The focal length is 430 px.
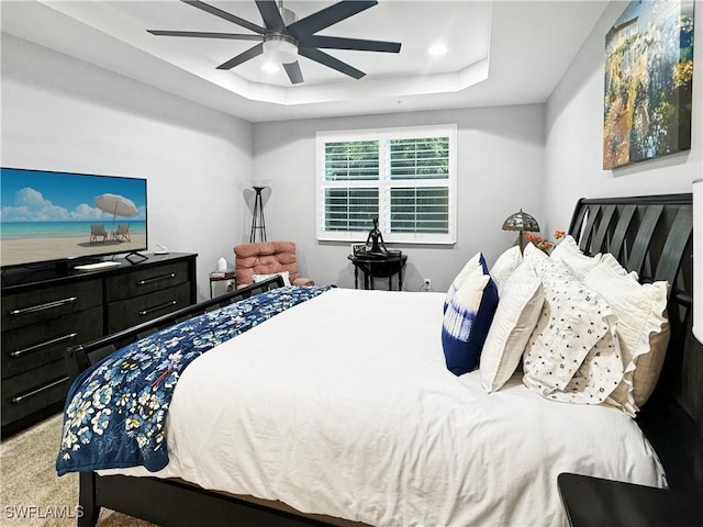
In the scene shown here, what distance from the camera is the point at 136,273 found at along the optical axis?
131 inches

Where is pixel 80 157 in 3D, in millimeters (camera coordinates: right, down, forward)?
(-2141, -838, 3393)

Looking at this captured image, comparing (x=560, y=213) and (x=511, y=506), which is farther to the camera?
(x=560, y=213)

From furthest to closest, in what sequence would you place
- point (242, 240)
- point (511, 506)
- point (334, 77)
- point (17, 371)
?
point (242, 240) > point (334, 77) > point (17, 371) > point (511, 506)

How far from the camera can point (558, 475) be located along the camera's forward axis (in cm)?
112

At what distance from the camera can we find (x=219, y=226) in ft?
16.9

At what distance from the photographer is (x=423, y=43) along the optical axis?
357cm

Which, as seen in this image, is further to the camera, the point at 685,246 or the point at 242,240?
the point at 242,240

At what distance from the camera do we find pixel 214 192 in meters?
5.02

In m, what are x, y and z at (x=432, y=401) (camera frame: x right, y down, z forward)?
(0.26, 0.45, 1.39)

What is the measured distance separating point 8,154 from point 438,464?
3300 millimetres

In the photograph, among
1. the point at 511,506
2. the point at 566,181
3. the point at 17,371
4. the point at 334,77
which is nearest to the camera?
the point at 511,506

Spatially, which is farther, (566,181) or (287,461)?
(566,181)

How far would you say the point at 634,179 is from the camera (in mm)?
1990

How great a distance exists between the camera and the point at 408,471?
131cm

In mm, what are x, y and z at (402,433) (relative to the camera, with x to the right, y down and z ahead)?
(159, 528, 1334)

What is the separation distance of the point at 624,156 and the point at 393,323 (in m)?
1.36

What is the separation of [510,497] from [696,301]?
774 mm

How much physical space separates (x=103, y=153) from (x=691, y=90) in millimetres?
3884

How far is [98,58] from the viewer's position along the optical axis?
3354 mm

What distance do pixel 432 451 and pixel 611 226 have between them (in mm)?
1519

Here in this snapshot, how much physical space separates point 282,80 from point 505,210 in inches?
113

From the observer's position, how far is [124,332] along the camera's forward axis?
77.6 inches
